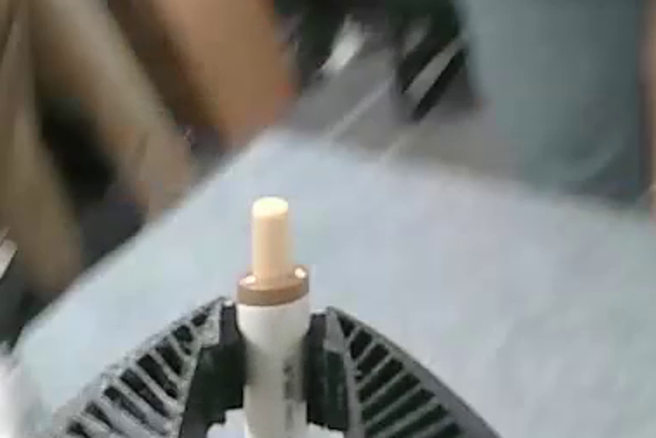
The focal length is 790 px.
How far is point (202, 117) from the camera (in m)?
2.060
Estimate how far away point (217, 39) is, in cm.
192.7
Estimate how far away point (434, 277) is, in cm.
61.8
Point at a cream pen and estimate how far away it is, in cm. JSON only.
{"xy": [273, 400], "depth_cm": 13.4}
